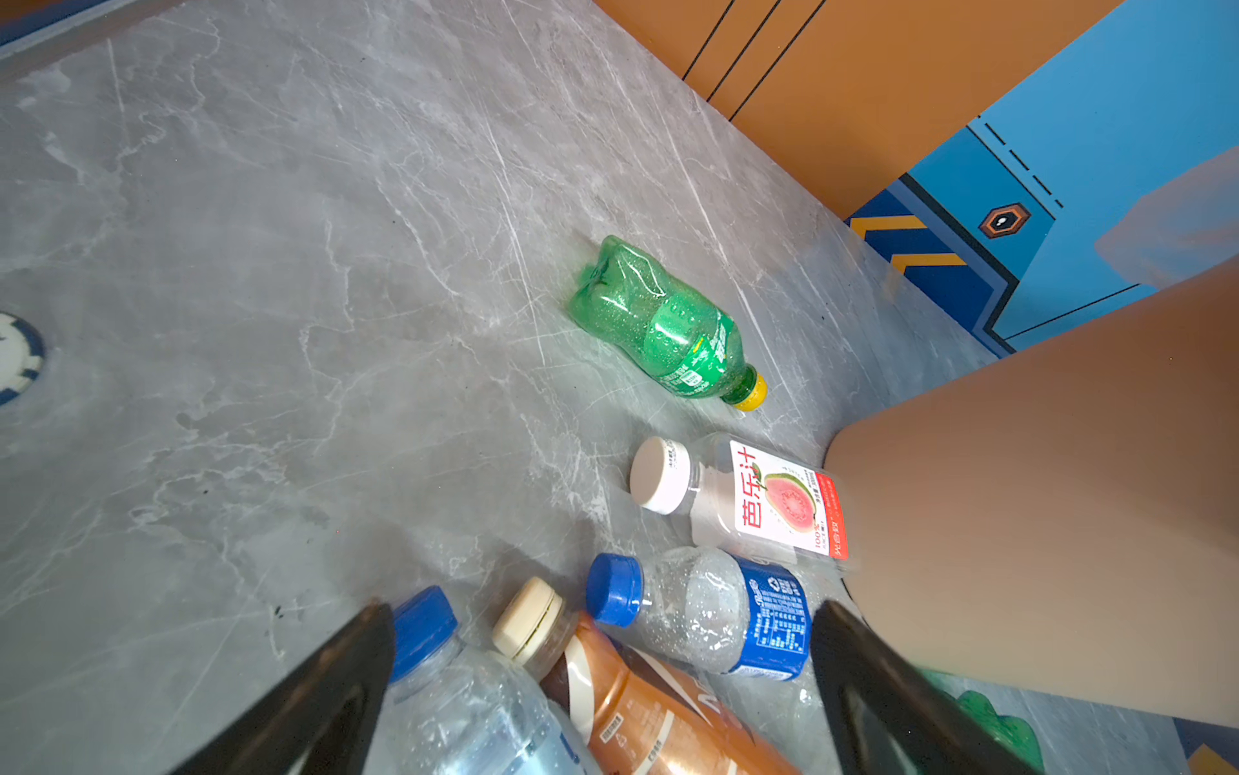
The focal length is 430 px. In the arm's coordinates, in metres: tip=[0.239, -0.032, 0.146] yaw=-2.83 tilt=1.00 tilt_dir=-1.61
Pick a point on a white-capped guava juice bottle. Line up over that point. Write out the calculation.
White-capped guava juice bottle: at (746, 502)
Spot straight below the gripper: (458, 618)
Gap right in the image ~ 0.146 m
Gap up in the image ~ 0.054 m
Image right, in the arm's axes = (cos(yaw), sin(yaw)) = (cos(-2.83), sin(-2.83)) = (-0.952, -0.307)
Image up, in the arm's axes = (-sin(yaw), cos(yaw)) = (0.307, -0.952)
Move = gap right * image right + gap up * image up = 0.146 * (-0.952, -0.307) + 0.054 * (0.307, -0.952) = (-0.122, -0.096) m
Goal = tip + move = (0.239, -0.032) + (-0.122, -0.096) = (0.117, -0.128) m
Length of the move = sqrt((-0.122)**2 + (-0.096)**2) = 0.155 m
Lined up to begin with (within 0.02 m)? 0.155 >= 0.02, so no
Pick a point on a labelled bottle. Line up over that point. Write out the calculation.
Labelled bottle: at (634, 305)
Spot straight below the gripper: (458, 618)
Gap right in the image ~ 0.069 m
Gap up in the image ~ 0.154 m
Image right, in the arm's axes = (cos(yaw), sin(yaw)) = (cos(-2.83), sin(-2.83)) = (-0.952, -0.307)
Image up, in the arm's axes = (-sin(yaw), cos(yaw)) = (0.307, -0.952)
Move = gap right * image right + gap up * image up = 0.069 * (-0.952, -0.307) + 0.154 * (0.307, -0.952) = (-0.018, -0.168) m
Goal = tip + move = (0.239, -0.032) + (-0.018, -0.168) = (0.221, -0.200) m
Length of the move = sqrt((-0.018)**2 + (-0.168)**2) = 0.169 m
Lined up to begin with (within 0.02 m)? 0.169 >= 0.02, so no
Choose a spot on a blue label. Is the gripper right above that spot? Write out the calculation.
Blue label: at (776, 639)
Spot straight below the gripper: (458, 618)
Gap right in the image ~ 0.147 m
Gap up in the image ~ -0.011 m
Image right, in the arm's axes = (cos(yaw), sin(yaw)) = (cos(-2.83), sin(-2.83)) = (-0.952, -0.307)
Image up, in the arm's axes = (-sin(yaw), cos(yaw)) = (0.307, -0.952)
Move = gap right * image right + gap up * image up = 0.147 * (-0.952, -0.307) + (-0.011) * (0.307, -0.952) = (-0.143, -0.035) m
Goal = tip + move = (0.239, -0.032) + (-0.143, -0.035) = (0.096, -0.067) m
Length of the move = sqrt((-0.143)**2 + (-0.035)**2) = 0.147 m
Lined up (within 0.02 m)? 0.147 >= 0.02, so no
